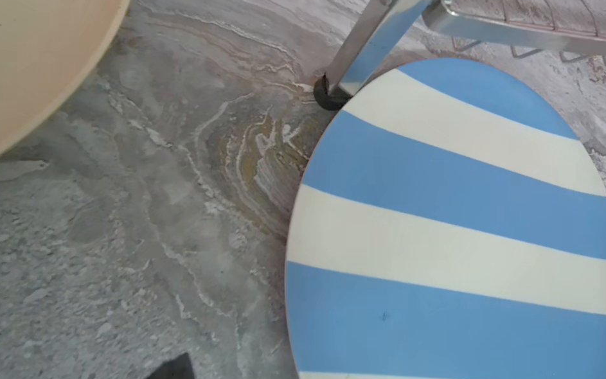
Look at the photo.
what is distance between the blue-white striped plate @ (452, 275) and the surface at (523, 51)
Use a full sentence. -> From the blue-white striped plate @ (452, 275) to the surface at (523, 51) it is 14.8 cm.
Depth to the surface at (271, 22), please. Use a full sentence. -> The surface at (271, 22) sits 20.4 cm from the camera.
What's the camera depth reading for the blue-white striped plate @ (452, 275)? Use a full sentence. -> From the look of it, the blue-white striped plate @ (452, 275) is 20.5 cm from the camera.
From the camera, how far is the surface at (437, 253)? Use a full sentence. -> The surface at (437, 253) sits 20.5 cm from the camera.
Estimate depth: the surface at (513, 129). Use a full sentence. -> The z-distance from the camera to the surface at (513, 129) is 22.7 cm.
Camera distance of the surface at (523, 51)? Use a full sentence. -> From the viewpoint of this photo, the surface at (523, 51) is 25.0 cm away.
